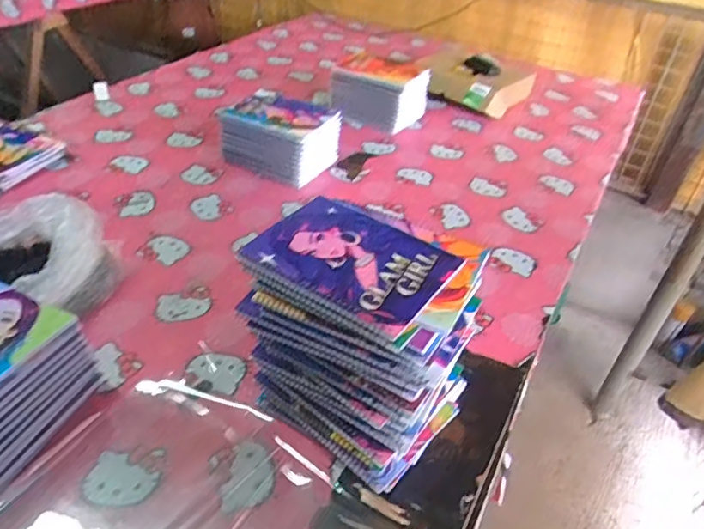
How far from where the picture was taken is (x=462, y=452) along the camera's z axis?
667 mm

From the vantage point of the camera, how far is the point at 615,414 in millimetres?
1997

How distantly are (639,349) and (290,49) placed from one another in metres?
1.771

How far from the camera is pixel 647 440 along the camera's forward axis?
185.7 centimetres

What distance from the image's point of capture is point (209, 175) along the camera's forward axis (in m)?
1.121

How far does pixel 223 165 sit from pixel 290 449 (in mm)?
695

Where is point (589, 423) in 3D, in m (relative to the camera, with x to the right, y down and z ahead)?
(0.806, 0.541, 1.832)

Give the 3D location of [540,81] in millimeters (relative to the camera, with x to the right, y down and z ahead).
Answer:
(553, -538, 1585)

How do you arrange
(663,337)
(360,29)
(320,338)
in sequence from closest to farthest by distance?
(320,338) < (360,29) < (663,337)

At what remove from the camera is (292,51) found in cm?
172.1

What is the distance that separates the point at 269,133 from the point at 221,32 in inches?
66.30

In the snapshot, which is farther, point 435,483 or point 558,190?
point 558,190

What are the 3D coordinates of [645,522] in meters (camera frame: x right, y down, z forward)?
(0.877, 0.772, 1.615)

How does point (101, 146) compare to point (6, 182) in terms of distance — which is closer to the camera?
point (6, 182)

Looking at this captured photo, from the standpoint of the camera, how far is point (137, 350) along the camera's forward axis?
0.748 meters

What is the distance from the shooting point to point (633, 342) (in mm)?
2195

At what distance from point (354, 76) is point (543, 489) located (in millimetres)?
1318

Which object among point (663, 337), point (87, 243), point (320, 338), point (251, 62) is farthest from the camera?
point (663, 337)

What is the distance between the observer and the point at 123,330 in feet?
2.538

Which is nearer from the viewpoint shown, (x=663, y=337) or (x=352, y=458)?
(x=352, y=458)

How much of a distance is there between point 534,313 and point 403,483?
388 mm

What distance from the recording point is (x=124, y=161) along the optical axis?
1149 millimetres

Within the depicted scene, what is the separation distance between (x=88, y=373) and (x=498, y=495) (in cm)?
59.2
